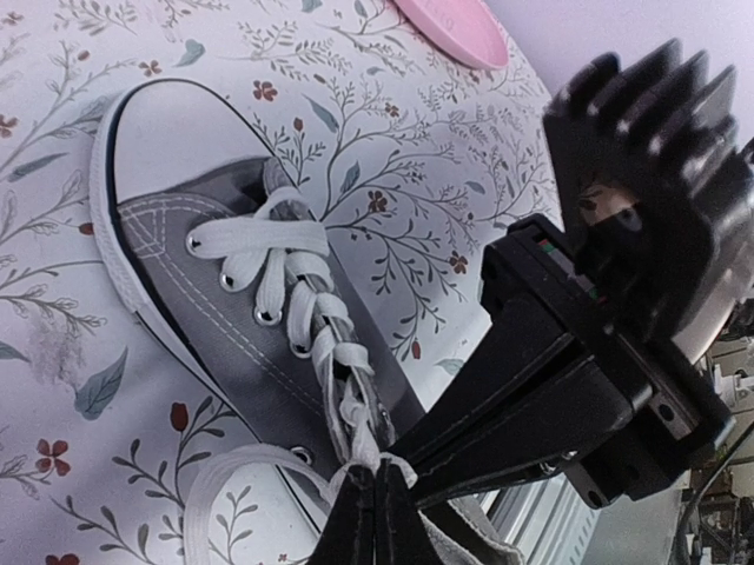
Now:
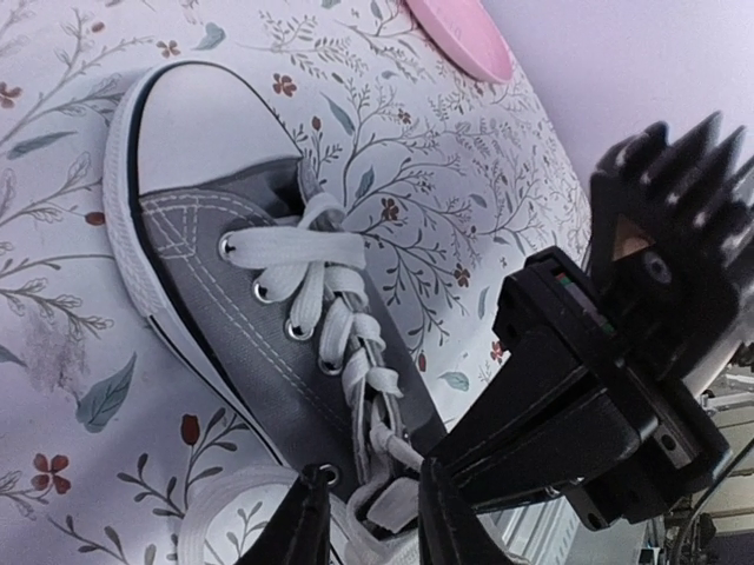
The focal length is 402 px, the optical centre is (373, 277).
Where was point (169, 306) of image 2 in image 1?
[149, 301]
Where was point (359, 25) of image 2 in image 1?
[342, 25]
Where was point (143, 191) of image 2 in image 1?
[119, 200]
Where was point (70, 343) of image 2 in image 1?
[68, 340]
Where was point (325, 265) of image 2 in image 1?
[287, 251]
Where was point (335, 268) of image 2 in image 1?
[296, 254]
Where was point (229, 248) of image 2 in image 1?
[195, 244]
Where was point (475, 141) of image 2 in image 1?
[471, 129]
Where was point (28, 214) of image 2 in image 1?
[29, 229]
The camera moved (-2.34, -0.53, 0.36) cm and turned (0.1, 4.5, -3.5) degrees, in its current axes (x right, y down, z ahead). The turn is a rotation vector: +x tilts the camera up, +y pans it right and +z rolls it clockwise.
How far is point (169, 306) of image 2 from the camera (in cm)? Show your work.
In image 1: (149, 301)
Lens distortion: too large to triangulate
Depth ≈ 11.2 cm
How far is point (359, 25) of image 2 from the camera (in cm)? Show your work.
In image 1: (342, 25)
Lens distortion: too large to triangulate
Depth ≈ 27.5 cm
